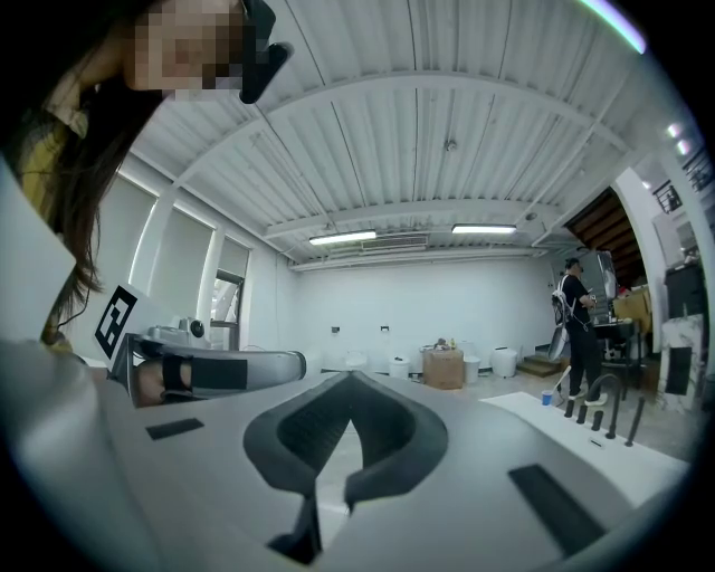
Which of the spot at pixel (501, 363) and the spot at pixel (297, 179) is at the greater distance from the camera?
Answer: The spot at pixel (501, 363).
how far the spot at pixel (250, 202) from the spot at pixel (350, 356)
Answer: About 10.6 ft.
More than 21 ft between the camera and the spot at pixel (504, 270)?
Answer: No.
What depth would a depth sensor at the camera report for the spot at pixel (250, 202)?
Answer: About 7.1 ft.
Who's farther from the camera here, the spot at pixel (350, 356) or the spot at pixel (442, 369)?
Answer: The spot at pixel (350, 356).
